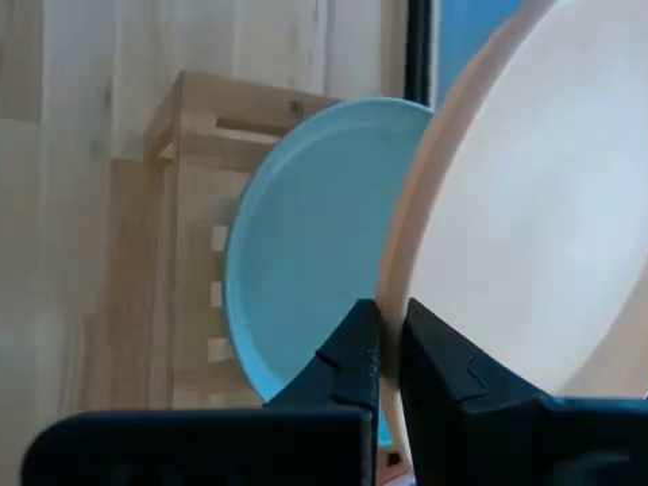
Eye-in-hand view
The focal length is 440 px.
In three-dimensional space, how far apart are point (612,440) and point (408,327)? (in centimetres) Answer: It's about 5.4 cm.
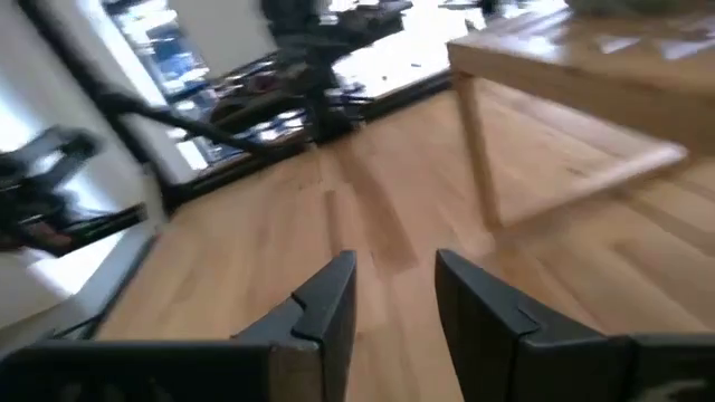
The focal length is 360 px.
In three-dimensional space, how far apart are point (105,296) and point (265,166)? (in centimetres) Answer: It's about 35.7 cm.
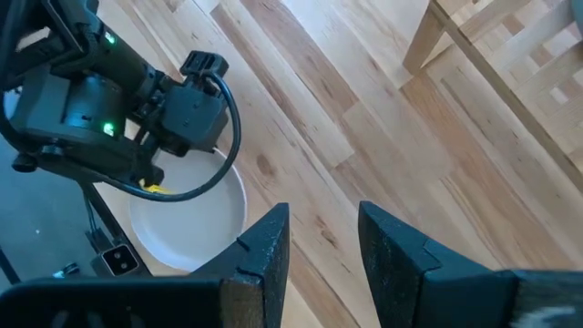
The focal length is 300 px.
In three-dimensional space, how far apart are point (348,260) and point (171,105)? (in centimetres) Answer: It's about 28.6 cm.
